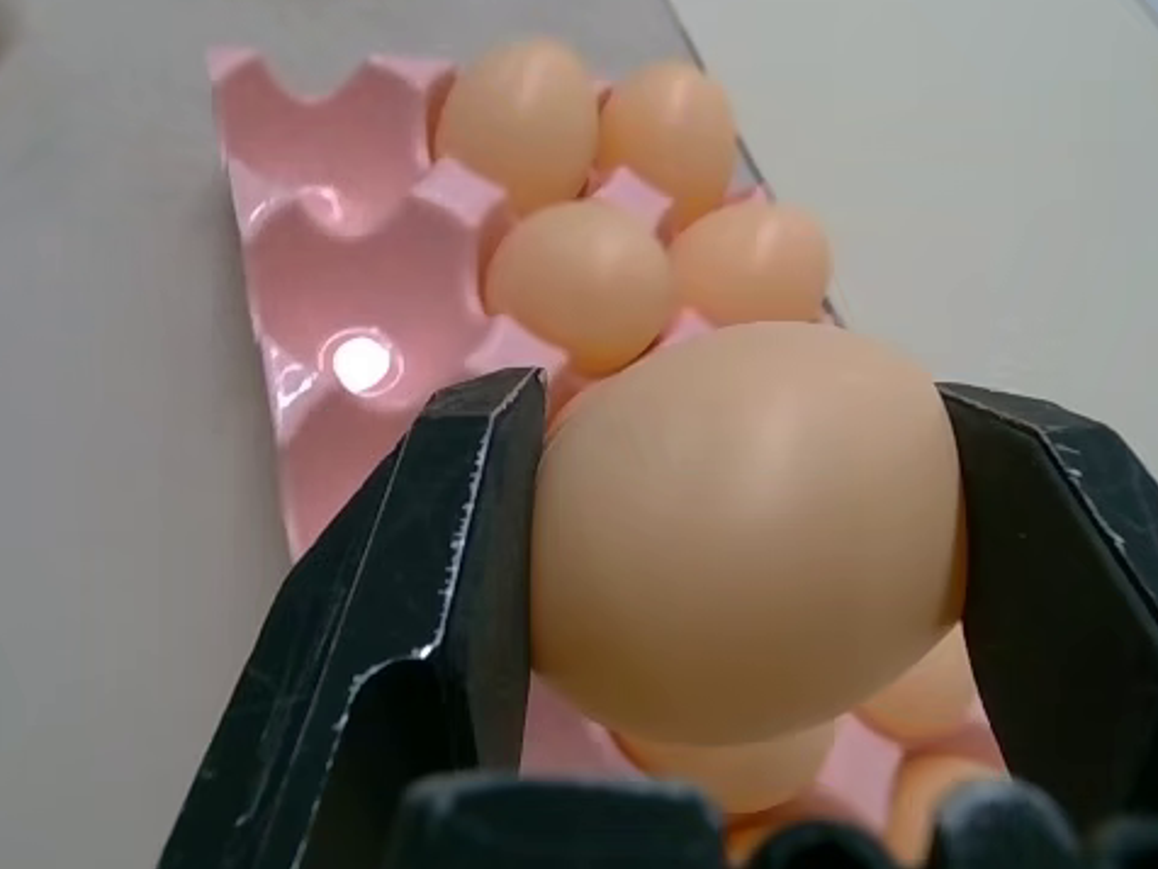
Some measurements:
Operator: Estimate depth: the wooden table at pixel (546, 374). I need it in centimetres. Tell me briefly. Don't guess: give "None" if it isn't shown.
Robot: None
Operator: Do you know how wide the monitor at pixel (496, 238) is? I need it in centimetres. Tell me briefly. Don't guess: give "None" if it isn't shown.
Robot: None
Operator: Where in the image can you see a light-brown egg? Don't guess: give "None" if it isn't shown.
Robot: (745, 526)
